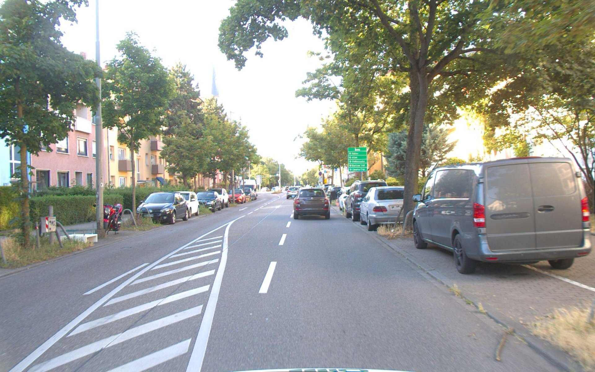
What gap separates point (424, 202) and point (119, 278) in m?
6.69

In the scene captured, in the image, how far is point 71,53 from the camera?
41.6 feet

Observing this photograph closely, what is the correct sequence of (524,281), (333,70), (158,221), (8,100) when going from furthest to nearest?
1. (158,221)
2. (333,70)
3. (8,100)
4. (524,281)

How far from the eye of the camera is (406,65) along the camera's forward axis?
16.4 meters

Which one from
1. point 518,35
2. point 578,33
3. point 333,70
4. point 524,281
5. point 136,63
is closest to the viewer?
point 578,33

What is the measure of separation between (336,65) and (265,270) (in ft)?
26.8

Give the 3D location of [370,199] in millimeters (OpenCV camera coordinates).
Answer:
(2368, 543, 17331)

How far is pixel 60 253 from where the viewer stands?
13.1 meters

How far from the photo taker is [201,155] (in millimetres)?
33576

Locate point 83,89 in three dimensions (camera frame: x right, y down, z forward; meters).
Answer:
(-5.92, -2.42, 13.55)

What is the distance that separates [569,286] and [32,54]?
449 inches

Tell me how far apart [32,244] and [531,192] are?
39.4 feet

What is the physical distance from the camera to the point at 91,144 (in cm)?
4347

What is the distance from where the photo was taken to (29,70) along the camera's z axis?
35.5 ft

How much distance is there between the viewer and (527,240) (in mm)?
7754

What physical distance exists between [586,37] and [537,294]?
3.24 meters

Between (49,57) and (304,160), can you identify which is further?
(304,160)

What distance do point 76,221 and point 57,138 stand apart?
1245 centimetres

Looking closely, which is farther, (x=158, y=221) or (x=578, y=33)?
(x=158, y=221)

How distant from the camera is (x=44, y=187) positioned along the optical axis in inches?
1423

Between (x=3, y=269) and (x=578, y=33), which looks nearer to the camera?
(x=578, y=33)

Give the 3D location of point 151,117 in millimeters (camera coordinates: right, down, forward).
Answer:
(-6243, -2562, 20719)

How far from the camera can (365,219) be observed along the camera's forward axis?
19147mm
